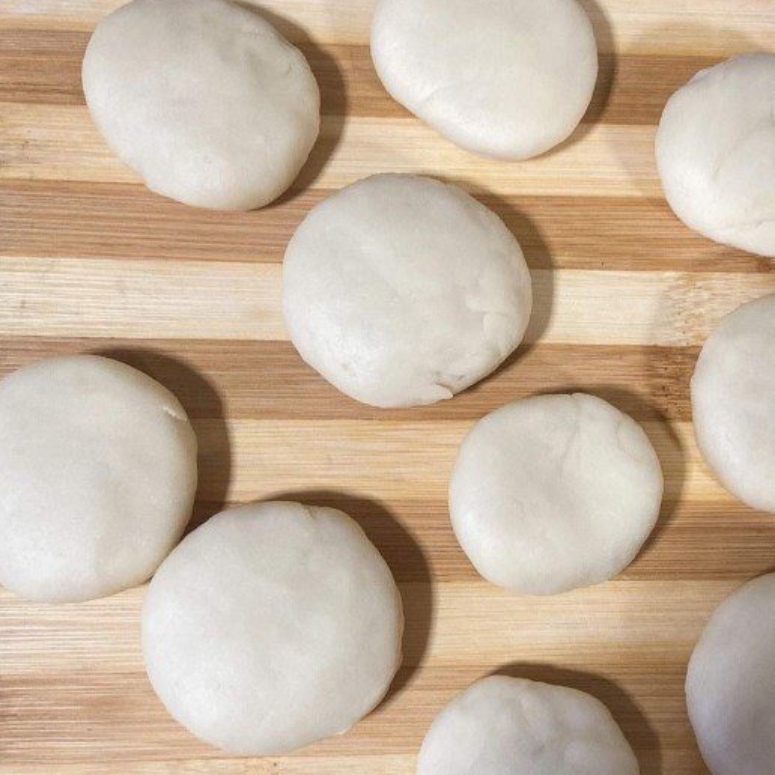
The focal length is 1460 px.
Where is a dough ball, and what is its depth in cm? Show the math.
Pixel: (273, 626)
Edge pixels: (155, 686), (387, 569)
Span in the image = √((387 - 155)² + (686 - 569)²) = 260 px
Actual span ≈ 6.0 cm
Depth = focal length × actual span / span in the image = 1460 × 6.0 / 260 = 33.7 cm
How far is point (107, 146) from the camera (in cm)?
36.4
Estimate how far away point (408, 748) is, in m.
0.351
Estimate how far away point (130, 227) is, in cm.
36.1
